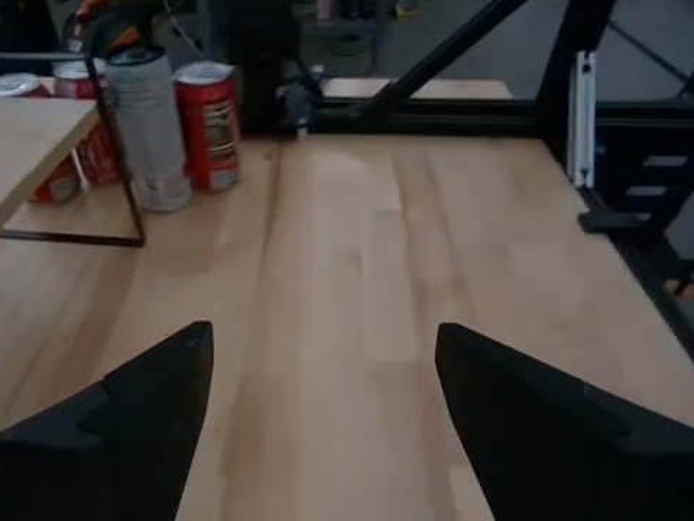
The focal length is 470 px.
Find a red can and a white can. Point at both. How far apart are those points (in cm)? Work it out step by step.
Red can: pixel (12, 86), depth ≈ 44.3 cm
White can: pixel (140, 78), depth ≈ 39.4 cm
Gap in the image plane ≈ 13.9 cm
Depth gap = 44.3 - 39.4 = 4.9 cm
Straight-line distance = √(gap in the image plane² + depth gap²) = √(13.9² + 4.9²) = 14.7 cm
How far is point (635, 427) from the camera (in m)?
0.061
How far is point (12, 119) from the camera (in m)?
0.335
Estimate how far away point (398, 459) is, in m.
0.295
